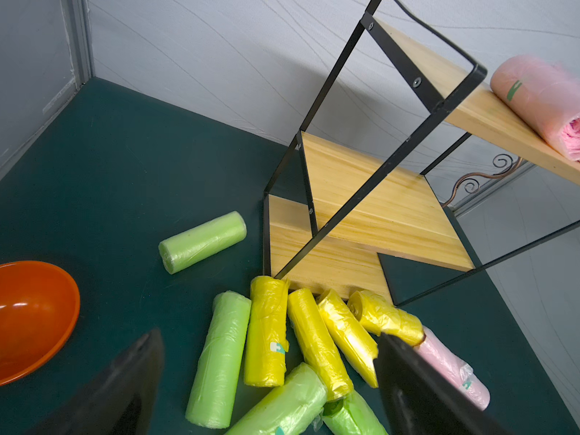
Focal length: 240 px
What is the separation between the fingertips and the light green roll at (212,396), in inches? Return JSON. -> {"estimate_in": 9.5}
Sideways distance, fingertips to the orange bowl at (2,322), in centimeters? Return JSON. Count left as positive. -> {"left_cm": 28.4}
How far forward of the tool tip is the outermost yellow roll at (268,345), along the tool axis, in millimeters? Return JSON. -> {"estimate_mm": 150}
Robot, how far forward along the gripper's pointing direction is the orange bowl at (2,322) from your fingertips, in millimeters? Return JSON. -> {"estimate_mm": 118}
